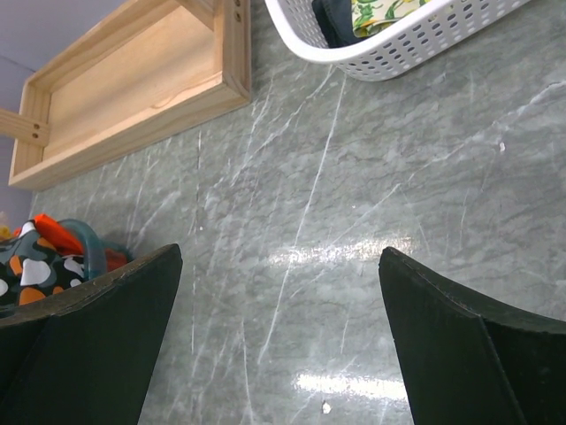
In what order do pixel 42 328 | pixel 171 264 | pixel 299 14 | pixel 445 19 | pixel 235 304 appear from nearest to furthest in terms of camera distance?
1. pixel 42 328
2. pixel 171 264
3. pixel 445 19
4. pixel 299 14
5. pixel 235 304

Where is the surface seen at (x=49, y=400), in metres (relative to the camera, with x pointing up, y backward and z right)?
(-0.040, -0.072, -0.050)

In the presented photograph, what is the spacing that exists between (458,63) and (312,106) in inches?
5.71

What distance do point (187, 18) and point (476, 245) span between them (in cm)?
51.4

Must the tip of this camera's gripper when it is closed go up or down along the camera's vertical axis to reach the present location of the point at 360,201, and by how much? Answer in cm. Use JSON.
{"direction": "up", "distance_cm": 2.7}

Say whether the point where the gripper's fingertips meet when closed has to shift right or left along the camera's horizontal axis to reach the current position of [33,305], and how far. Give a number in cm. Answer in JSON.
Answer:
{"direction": "left", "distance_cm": 5.8}

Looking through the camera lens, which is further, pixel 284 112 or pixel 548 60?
pixel 284 112

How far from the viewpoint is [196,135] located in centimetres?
47.2

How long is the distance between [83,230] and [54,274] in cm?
6.9

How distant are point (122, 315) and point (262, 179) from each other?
0.303m

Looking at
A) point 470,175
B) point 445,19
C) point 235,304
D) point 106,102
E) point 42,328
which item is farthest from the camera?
point 106,102

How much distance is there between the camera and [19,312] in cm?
7.9

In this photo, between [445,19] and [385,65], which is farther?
[385,65]

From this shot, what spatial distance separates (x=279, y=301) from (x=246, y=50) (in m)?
0.306

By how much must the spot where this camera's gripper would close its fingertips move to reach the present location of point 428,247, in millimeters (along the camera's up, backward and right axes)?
(-12, -137, 120)

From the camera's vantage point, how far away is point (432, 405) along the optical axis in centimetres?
9.3

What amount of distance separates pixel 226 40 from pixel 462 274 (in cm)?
35.1

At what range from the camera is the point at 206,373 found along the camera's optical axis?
387mm

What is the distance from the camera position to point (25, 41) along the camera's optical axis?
731 mm

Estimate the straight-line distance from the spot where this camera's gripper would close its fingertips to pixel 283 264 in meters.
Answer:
0.213

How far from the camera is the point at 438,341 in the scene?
0.293 ft

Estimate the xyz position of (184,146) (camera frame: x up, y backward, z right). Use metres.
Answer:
(0.089, -0.482, -0.147)

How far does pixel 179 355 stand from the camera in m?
0.413

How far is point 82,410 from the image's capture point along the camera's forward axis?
8.3cm

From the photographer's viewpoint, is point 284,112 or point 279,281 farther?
point 284,112

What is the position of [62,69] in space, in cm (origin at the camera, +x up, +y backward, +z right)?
(27.9, -68.1, -45.1)

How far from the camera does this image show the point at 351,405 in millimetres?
295
